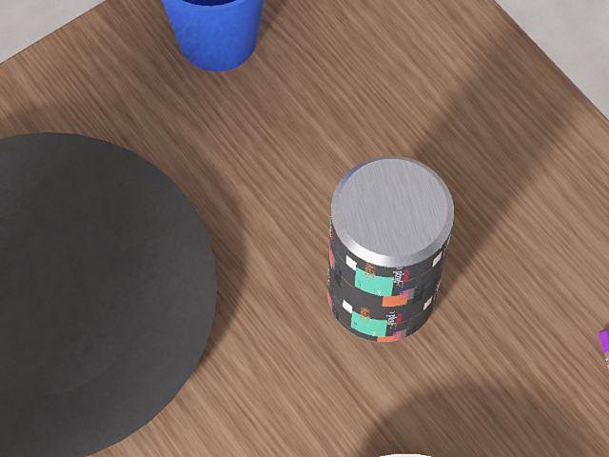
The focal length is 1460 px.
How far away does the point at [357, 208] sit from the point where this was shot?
0.779 m
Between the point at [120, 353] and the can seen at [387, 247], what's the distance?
0.194 m
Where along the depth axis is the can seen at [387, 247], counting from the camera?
0.770 m
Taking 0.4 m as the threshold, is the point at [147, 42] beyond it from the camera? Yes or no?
Yes
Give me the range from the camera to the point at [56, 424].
0.843 m
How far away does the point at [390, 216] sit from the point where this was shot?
0.777 m
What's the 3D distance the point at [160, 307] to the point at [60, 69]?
0.185 m
